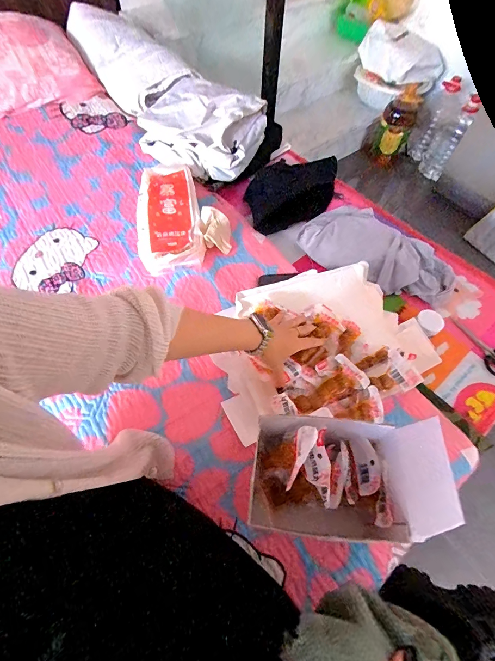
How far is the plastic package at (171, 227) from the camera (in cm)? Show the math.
Opposite edges: (156, 167), (173, 268)
Real size ≈ 24.4 cm
Size in pixels = √((173 − 156)² + (268 − 167)²) = 102 px
Focal length ≈ 320 px
Depth = focal length × real size ÷ size in pixels = 320 × 24.4 ÷ 102 = 76.5 cm
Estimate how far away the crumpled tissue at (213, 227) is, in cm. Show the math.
Opposite edges: (203, 206), (227, 254)
Real size ≈ 12.6 cm
Size in pixels = √((227 − 203)² + (254 − 206)²) = 54 px
Depth = focal length × real size ÷ size in pixels = 320 × 12.6 ÷ 54 = 74.7 cm
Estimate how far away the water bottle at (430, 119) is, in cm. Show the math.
Opposite edges: (463, 82), (406, 149)
Real size ≈ 41.6 cm
Size in pixels = √((463 − 406)² + (149 − 82)²) = 88 px
Depth = focal length × real size ÷ size in pixels = 320 × 41.6 ÷ 88 = 151.3 cm
